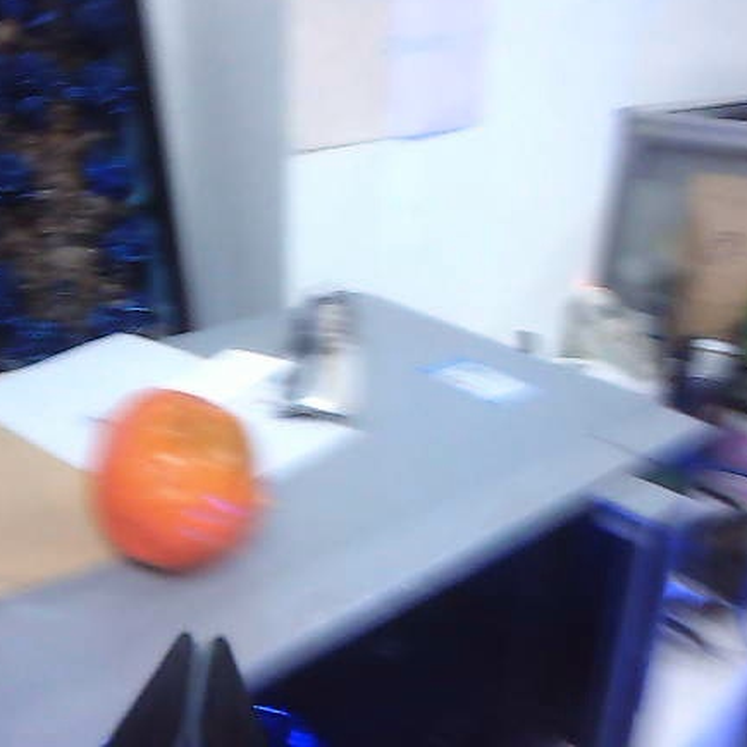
Operator: lateral delta fingertips to the orange
(Unit: cm) Round it. Spell it out.
Robot: three centimetres to the left
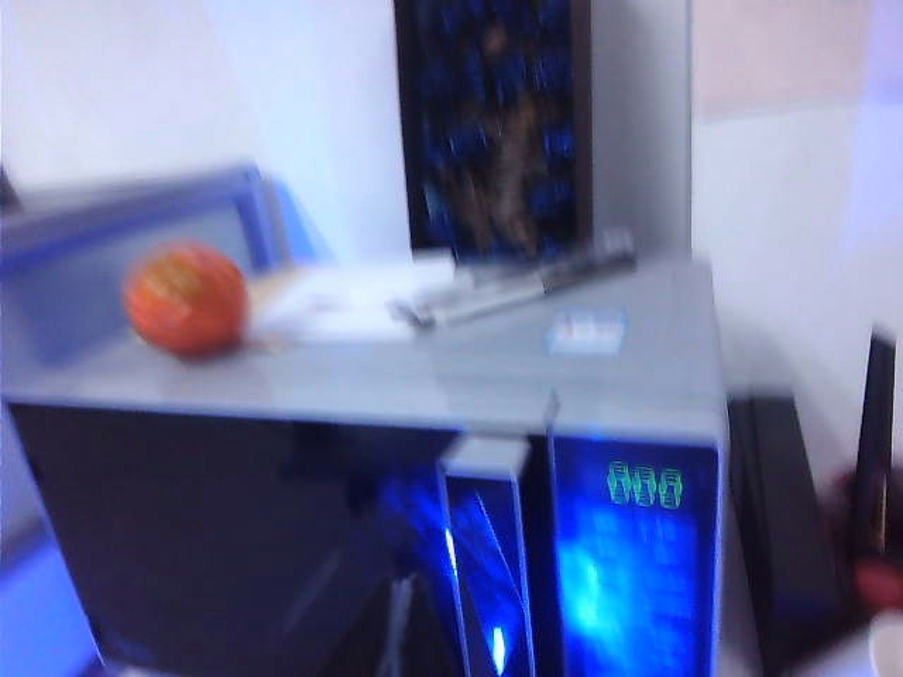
Operator: lateral delta fingertips to the orange at 185,296
(Unit: cm) Round it. Spell it out.
Robot: seventeen centimetres to the left
